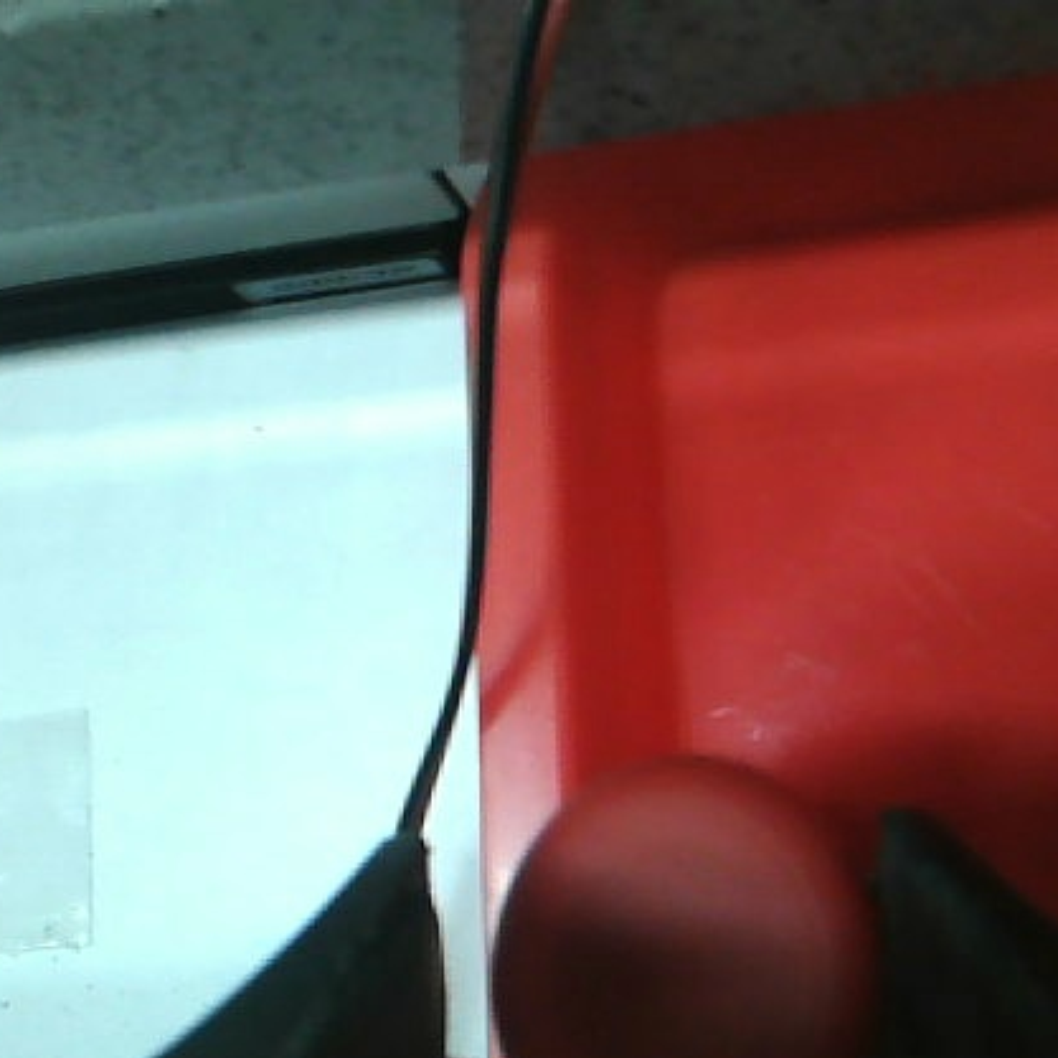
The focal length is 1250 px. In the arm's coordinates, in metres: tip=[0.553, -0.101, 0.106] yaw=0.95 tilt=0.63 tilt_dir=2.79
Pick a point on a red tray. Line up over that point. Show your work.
Red tray: at (983, 455)
Going straight down, the gripper lands at: (676, 922)
Offset right in the picture ≈ 0.037 m
Offset up in the picture ≈ 0.069 m
Picture right, in the arm's axes = (cos(yaw), sin(yaw)) = (cos(0.95), sin(0.95)) = (0.582, 0.813)
Picture up, in the arm's axes = (-sin(yaw), cos(yaw)) = (-0.813, 0.582)
Move = offset right * picture right + offset up * picture up = 0.037 * (0.582, 0.813) + 0.069 * (-0.813, 0.582) = (-0.035, 0.070) m
New position = tip + move = (0.553, -0.101) + (-0.035, 0.070) = (0.518, -0.031) m
Distance to move = sqrt((-0.035)^2 + 0.070^2) = 0.078 m
Lined up before moving (within 0.02 m)? 0.078 >= 0.02, so no
